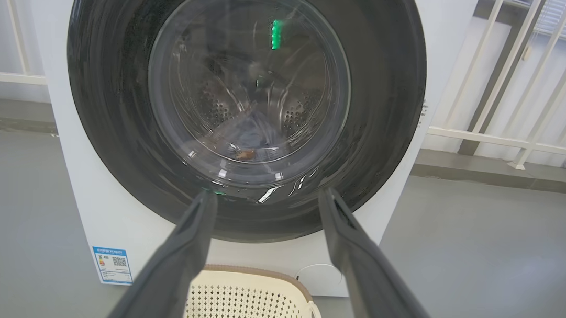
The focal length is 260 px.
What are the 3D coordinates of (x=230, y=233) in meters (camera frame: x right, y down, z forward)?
(-0.088, 0.126, 0.433)

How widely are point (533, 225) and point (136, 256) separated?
1375mm

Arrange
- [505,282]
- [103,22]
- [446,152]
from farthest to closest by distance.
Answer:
[446,152] > [505,282] > [103,22]

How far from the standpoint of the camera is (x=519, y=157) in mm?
1291

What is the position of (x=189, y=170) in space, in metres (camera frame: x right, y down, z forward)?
(-0.154, 0.020, 0.417)

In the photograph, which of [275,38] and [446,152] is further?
[446,152]

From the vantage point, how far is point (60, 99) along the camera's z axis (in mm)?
338

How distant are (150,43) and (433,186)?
1253 mm

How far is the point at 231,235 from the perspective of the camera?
43.4 cm

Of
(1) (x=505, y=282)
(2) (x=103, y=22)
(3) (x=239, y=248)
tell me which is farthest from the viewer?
(1) (x=505, y=282)

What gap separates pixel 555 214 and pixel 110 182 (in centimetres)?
164.7

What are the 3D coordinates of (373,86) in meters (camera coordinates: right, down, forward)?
(0.119, -0.096, 0.339)

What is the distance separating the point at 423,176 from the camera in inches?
50.09

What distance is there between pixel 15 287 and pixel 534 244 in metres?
1.517

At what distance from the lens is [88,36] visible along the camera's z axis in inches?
11.25

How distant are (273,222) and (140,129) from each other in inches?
9.89

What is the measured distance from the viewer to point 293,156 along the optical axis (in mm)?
441

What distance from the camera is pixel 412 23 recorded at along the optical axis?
0.300 m

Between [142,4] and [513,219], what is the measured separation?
137.9 centimetres

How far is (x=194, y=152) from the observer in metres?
0.428

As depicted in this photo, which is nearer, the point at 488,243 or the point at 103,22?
the point at 103,22

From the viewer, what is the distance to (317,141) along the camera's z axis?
42.3 cm

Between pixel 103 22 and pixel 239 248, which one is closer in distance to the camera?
pixel 103 22
